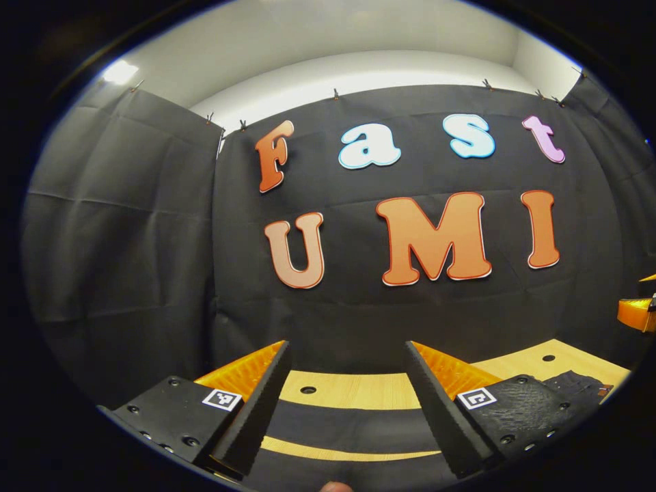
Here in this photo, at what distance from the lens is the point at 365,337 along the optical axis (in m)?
0.71

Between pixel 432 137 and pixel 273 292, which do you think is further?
pixel 273 292

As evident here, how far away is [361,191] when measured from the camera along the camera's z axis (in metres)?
0.74

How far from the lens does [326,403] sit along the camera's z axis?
0.49 metres

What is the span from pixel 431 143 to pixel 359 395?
3.221ft

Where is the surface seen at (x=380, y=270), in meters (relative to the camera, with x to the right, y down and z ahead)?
(0.171, 0.092, 0.689)

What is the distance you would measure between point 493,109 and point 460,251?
65.2 cm

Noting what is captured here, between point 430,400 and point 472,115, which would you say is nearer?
point 430,400

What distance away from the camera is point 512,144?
46.2 centimetres

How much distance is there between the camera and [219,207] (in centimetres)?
106.9

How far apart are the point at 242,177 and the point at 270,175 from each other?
0.20m

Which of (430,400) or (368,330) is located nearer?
(430,400)

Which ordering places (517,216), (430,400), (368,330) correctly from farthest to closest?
(368,330)
(517,216)
(430,400)

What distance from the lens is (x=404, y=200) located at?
0.67 meters

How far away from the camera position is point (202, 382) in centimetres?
7.5

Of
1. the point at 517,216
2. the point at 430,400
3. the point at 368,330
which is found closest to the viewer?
the point at 430,400

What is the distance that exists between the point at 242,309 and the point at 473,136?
1245mm

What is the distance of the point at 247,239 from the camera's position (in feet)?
3.19

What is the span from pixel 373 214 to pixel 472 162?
0.41 metres

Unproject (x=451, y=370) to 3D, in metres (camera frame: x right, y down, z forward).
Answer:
(0.065, 0.077, 0.085)

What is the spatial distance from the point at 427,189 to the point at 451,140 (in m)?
0.24

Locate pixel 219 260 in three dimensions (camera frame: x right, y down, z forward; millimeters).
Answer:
(-560, 83, 1029)

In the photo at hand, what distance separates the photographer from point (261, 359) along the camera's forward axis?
116 millimetres
